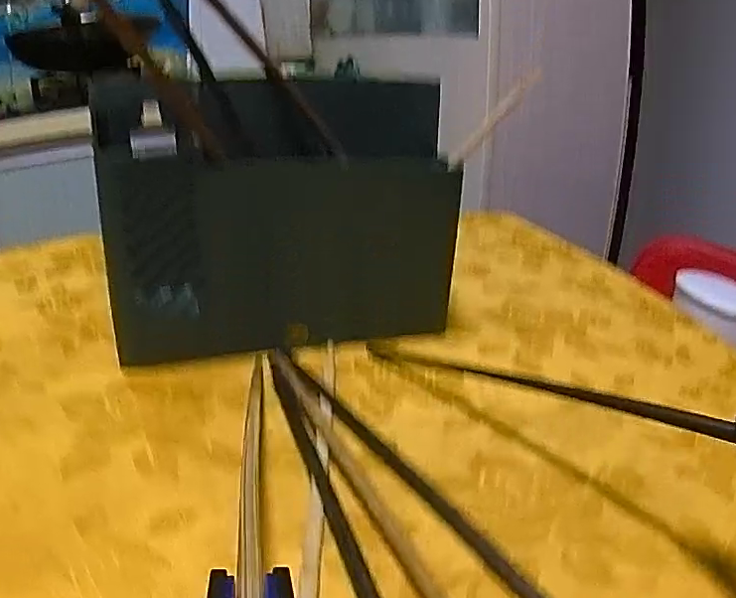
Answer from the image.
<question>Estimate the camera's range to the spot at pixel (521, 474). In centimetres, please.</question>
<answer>Somewhere near 28 centimetres.</answer>
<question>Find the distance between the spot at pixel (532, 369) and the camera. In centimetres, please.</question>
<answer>Roughly 38 centimetres from the viewpoint.</answer>
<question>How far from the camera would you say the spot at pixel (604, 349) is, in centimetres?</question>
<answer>Close to 42 centimetres.</answer>
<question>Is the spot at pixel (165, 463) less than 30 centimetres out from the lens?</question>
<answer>Yes</answer>
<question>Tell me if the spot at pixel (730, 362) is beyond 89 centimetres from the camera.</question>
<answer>No</answer>
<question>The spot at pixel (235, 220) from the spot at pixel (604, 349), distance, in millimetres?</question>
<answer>Straight line: 268 millimetres.</answer>
